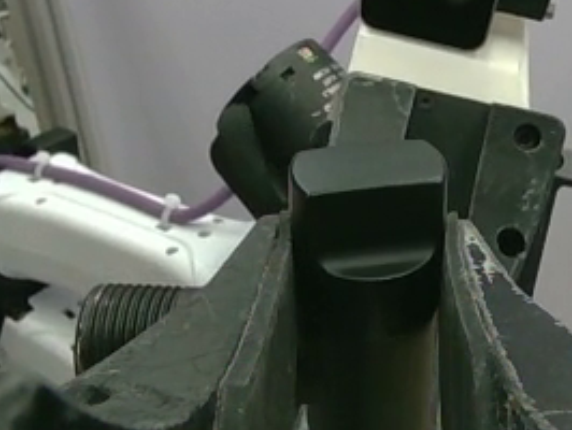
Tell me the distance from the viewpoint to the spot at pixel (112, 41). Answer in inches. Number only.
28.1
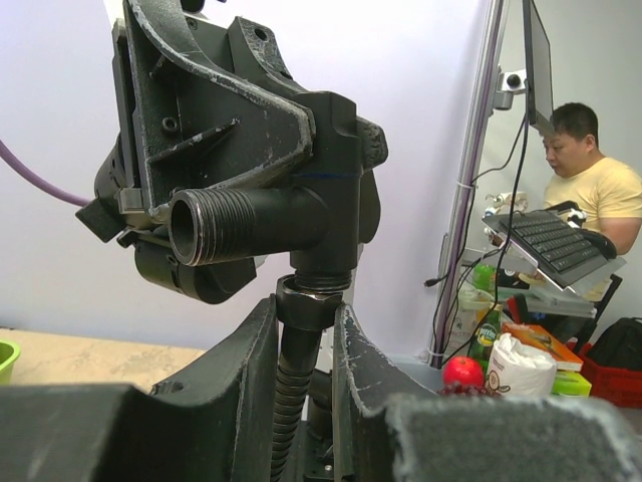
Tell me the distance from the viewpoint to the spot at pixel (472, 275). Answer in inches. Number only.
39.0
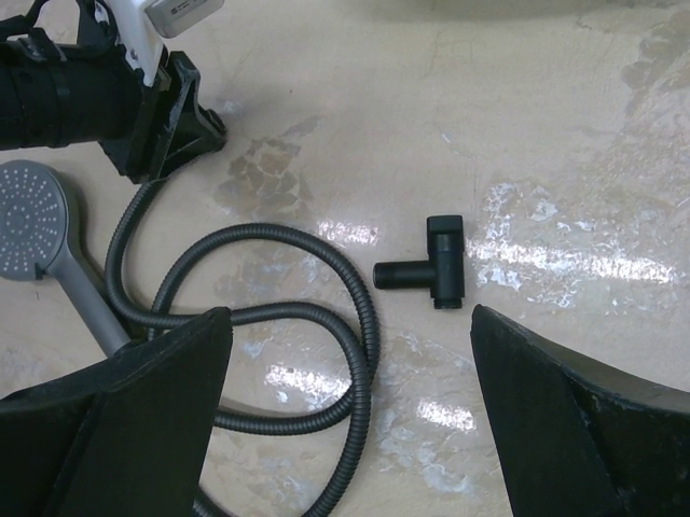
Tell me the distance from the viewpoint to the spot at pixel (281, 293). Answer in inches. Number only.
13.6
